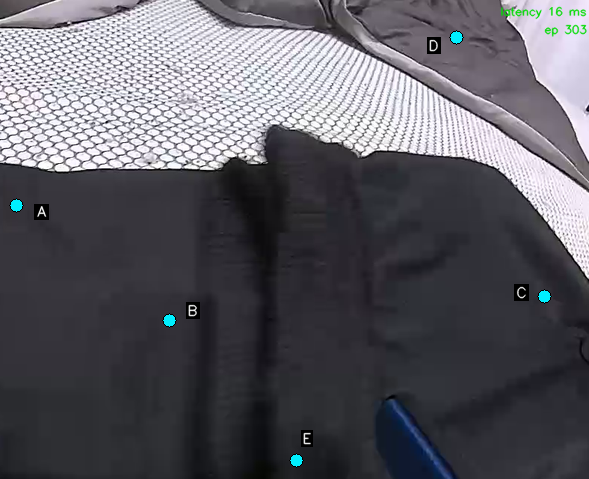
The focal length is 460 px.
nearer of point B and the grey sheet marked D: point B
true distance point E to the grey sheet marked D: 32.2 in
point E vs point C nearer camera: point E
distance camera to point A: 8.6 in
